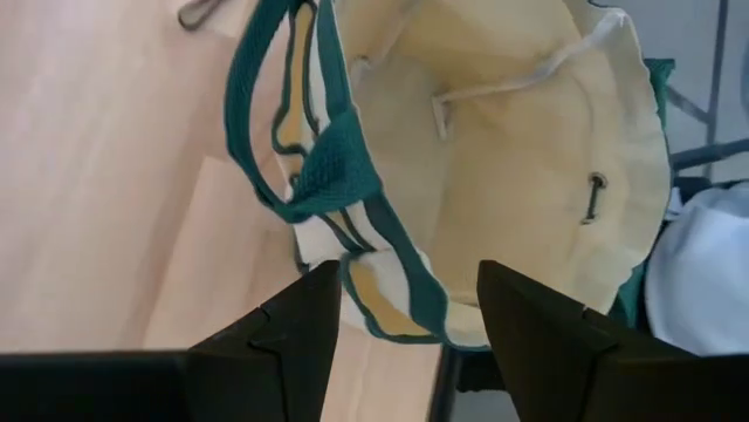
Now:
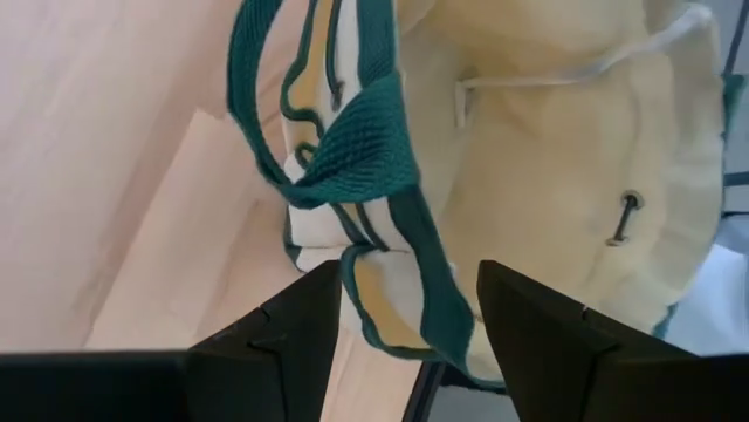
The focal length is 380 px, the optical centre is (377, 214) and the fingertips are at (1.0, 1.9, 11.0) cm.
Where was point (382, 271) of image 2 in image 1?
[374, 271]
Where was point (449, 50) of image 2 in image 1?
[422, 71]
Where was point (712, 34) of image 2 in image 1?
[631, 30]
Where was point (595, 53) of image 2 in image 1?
[541, 58]
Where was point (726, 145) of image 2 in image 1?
[663, 121]
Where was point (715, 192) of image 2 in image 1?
[664, 163]
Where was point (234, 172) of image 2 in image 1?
[244, 208]
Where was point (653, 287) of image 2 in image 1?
[624, 255]
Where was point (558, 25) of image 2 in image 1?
[506, 39]
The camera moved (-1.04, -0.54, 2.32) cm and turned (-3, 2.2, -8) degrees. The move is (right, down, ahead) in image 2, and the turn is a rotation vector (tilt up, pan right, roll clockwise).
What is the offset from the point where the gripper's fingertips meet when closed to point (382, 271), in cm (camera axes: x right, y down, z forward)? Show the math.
Same point in image 1: (374, 271)
Lens distortion: small
Without the rotation = (374, 271) rotated by (3, -2.2, 8) degrees = (353, 249)
Shift in x = 353 - 382 = -29 px
Pixels from centre = 353 - 377 = -24 px
Depth = (focal length · move right - pixels from centre · move ahead) / shift = (380 · (-1.04) - (-24) · 2.32) / (-29) = (-395.2 - (-55.68)) / (-29) = -339.52 / (-29) = 11.7 cm
Right of the camera = (x - centre x) · depth / focal length = (382 - 377) · 11.7 / 380 = 0.2 cm
Down from the camera = (y - centre y) · depth / focal length = (271 - 214) · 11.7 / 380 = 1.8 cm
Offset = (right, down, depth) - fingertips = (0.2, 1.8, 11.7) - (1.0, 1.9, 11.0) = (-0.8, -0.1, 0.7) cm
Between the fingers? maybe
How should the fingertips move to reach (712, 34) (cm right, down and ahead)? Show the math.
Same point in image 1: (631, 30)
Lens distortion: small
Without the rotation = (631, 30) rotated by (3, -2.2, 8) degrees = (640, 47)
Shift in x = 640 - 712 = -72 px
Pixels from centre = 640 - 377 = 263 px
Depth = (focal length · move right - pixels from centre · move ahead) / shift = (380 · (-1.04) - 263 · 2.32) / (-72) = (-395.2 - 610.16) / (-72) = -1005.36 / (-72) = 14.0 cm
Right of the camera ≈ 12.5 cm
Down from the camera ≈ -6.7 cm
Offset = (right, down, depth) - fingertips = (12.5, -6.7, 14.0) - (1.0, 1.9, 11.0) = (11.5, -8.6, 3.0) cm
Between the fingers? no
